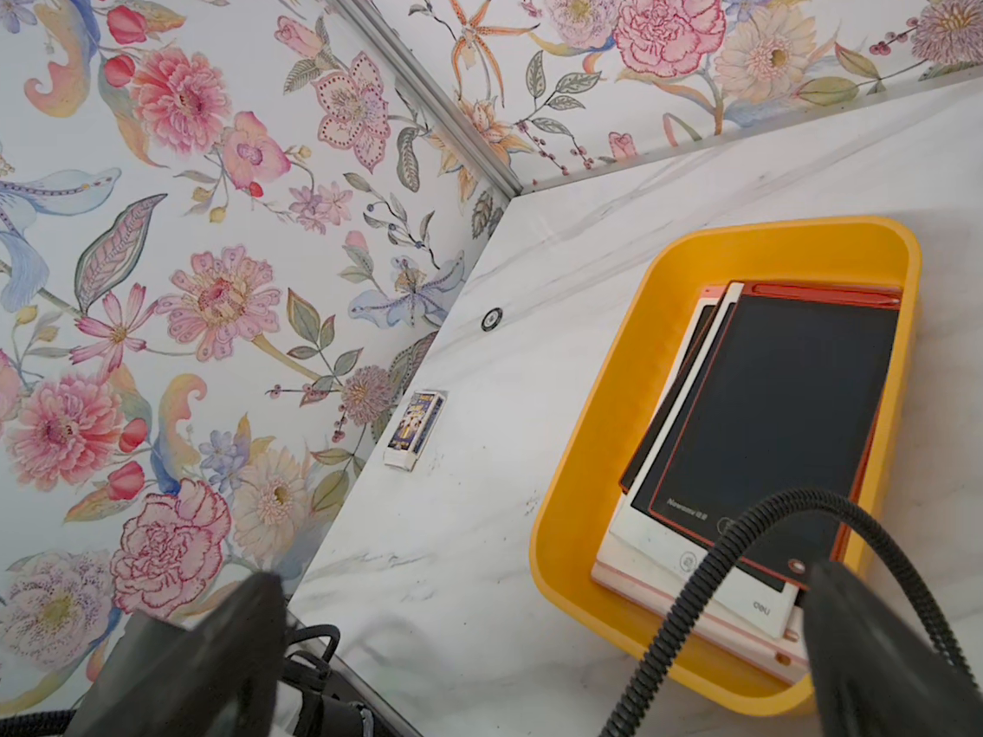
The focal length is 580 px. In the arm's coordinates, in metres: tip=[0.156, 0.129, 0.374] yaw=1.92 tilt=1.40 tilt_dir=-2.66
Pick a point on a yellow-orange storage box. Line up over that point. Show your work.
Yellow-orange storage box: at (588, 434)
Going straight down, the gripper lands: below the image
Offset right in the image: about -0.167 m
Offset up in the image: about 0.290 m
Image right, in the arm's axes = (cos(yaw), sin(yaw)) = (cos(1.92), sin(1.92)) = (-0.342, 0.940)
Image up, in the arm's axes = (-sin(yaw), cos(yaw)) = (-0.940, -0.342)
Move = offset right * image right + offset up * image up = -0.167 * (-0.342, 0.940) + 0.290 * (-0.940, -0.342) = (-0.215, -0.256) m
New position = tip + move = (0.156, 0.129) + (-0.215, -0.256) = (-0.059, -0.127) m
Distance to move = sqrt((-0.215)^2 + (-0.256)^2) = 0.334 m
Lined up before the move (within 0.02 m)? 0.334 >= 0.02, so no
